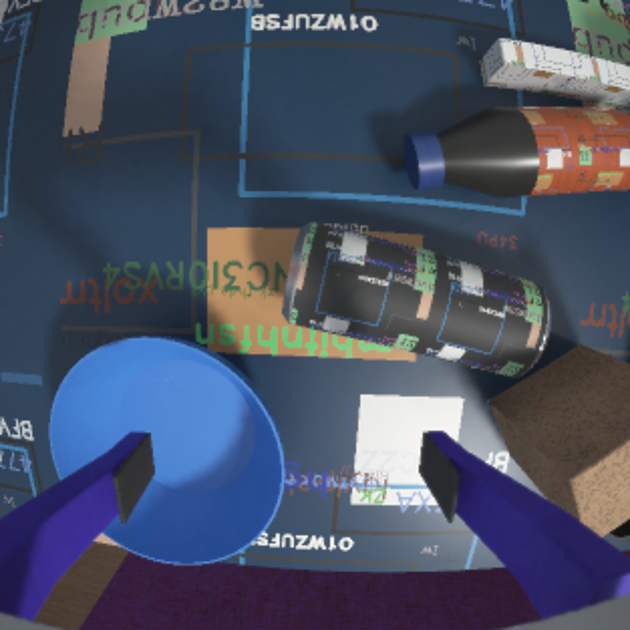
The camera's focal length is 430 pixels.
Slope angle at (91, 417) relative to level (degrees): 61°
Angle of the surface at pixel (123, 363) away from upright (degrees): 30°
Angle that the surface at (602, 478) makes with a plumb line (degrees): 90°
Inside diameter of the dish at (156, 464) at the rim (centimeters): 13.3 centimeters
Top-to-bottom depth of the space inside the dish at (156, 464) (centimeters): 5.0 centimeters
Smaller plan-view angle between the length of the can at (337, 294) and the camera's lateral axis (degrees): 13°
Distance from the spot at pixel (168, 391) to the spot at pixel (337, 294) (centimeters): 12.7 centimeters
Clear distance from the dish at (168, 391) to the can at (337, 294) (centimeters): 3.4 centimeters
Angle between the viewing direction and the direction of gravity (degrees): 7°
